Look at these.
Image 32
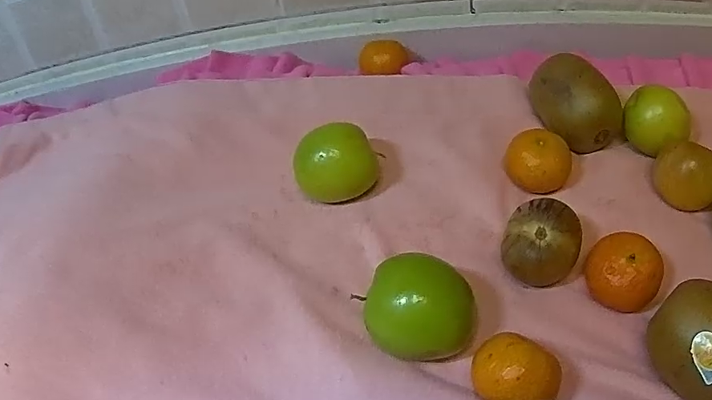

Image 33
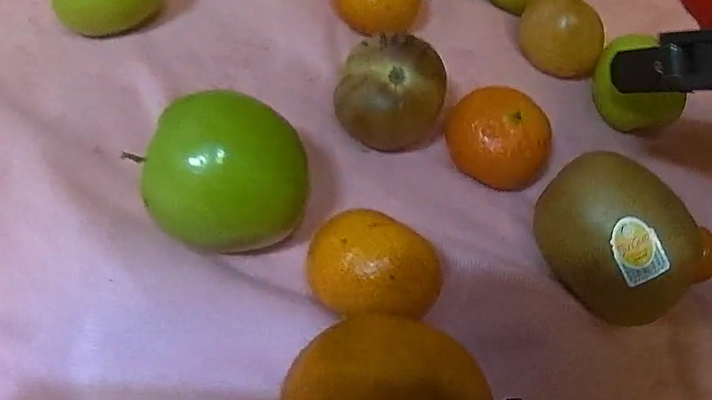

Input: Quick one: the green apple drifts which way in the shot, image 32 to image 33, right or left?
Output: left
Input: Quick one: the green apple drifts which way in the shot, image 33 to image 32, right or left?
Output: right
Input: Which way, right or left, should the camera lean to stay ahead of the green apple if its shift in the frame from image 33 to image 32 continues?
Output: right
